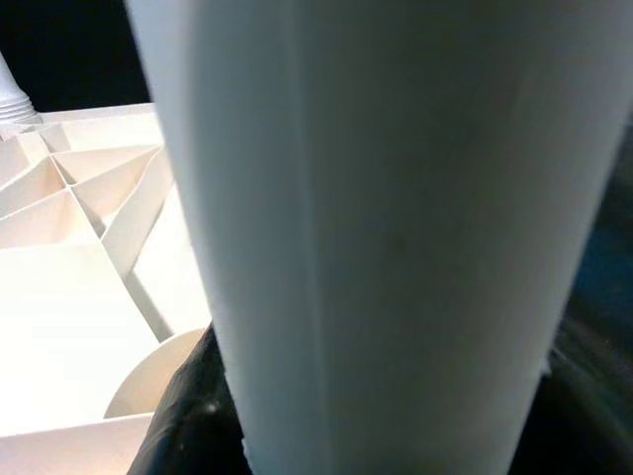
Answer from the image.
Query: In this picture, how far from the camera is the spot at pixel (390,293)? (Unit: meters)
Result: 0.049 meters.
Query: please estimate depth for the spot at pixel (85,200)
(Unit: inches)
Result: 11.7 inches.
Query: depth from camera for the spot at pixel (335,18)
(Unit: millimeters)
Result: 38 millimeters.
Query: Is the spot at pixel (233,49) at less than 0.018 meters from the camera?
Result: No.
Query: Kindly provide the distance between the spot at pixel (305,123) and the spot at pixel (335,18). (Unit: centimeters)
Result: 1.0 centimeters.
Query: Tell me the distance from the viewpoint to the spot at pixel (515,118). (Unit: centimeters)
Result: 4.6 centimeters.
